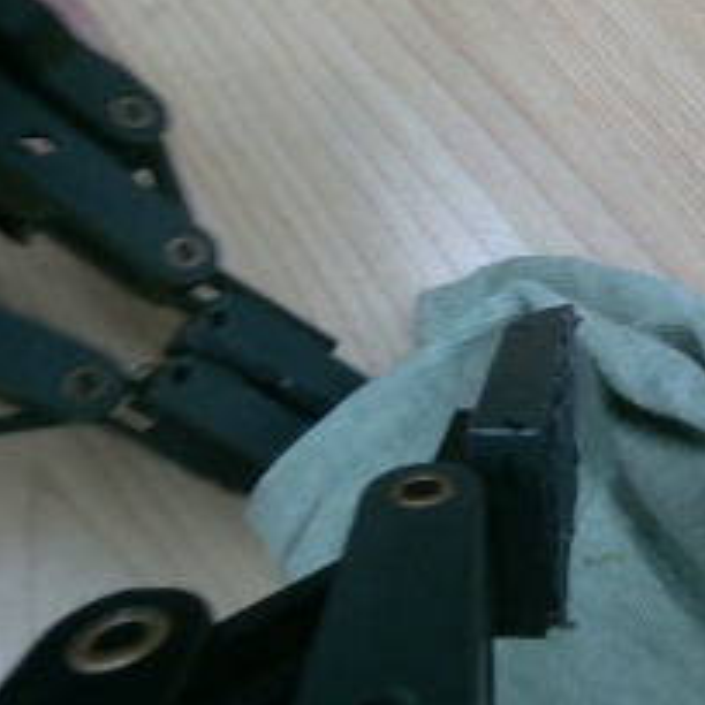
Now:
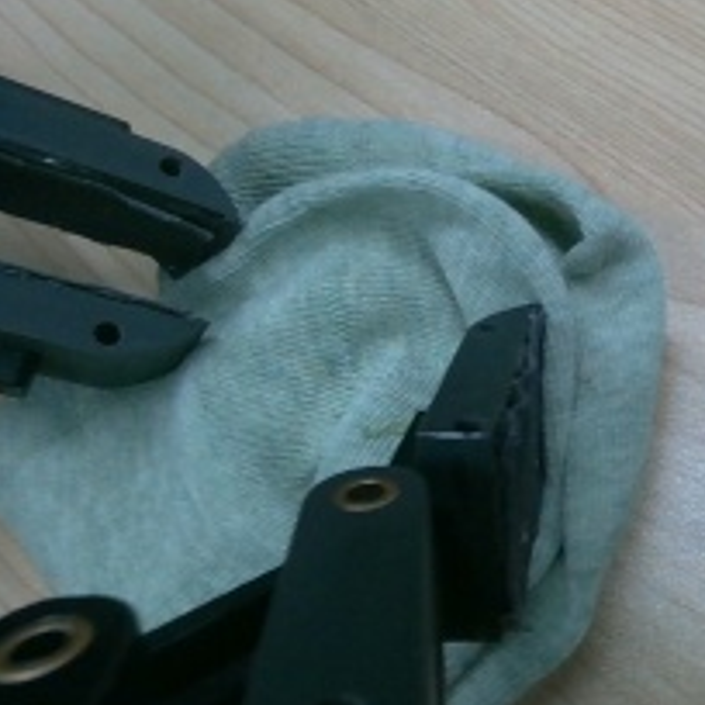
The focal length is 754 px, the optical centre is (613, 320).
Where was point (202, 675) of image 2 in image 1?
on the gripper
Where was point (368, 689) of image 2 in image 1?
on the gripper
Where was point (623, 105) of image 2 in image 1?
out of view
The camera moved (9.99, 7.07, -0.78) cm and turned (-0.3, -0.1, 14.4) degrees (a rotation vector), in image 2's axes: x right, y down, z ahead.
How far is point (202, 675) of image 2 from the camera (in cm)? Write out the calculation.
In image 1: it moves with the camera, so can't triangulate
Depth by eye ≈ 5.9 cm
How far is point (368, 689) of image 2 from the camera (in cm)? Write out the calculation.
In image 1: it moves with the camera, so can't triangulate
Depth by eye ≈ 4.7 cm
